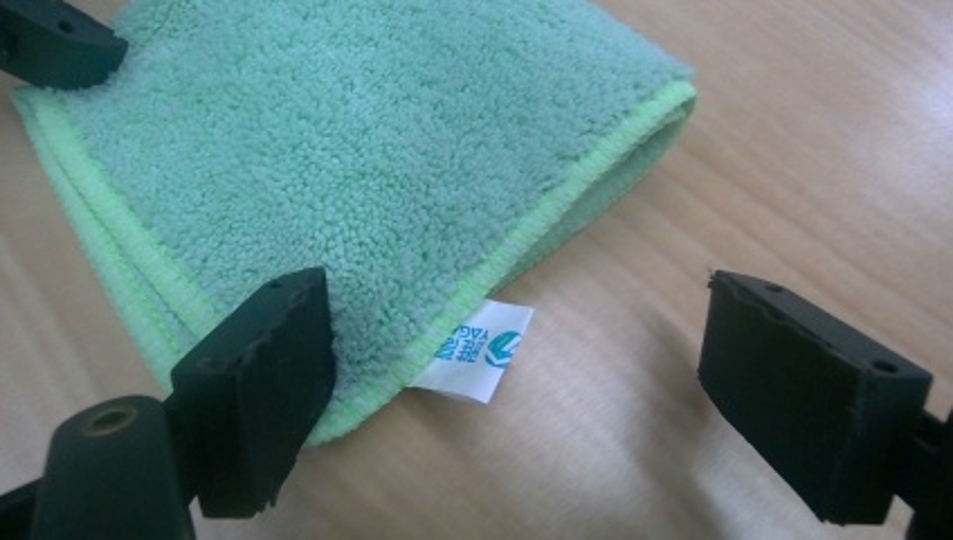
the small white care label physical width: 12 mm.
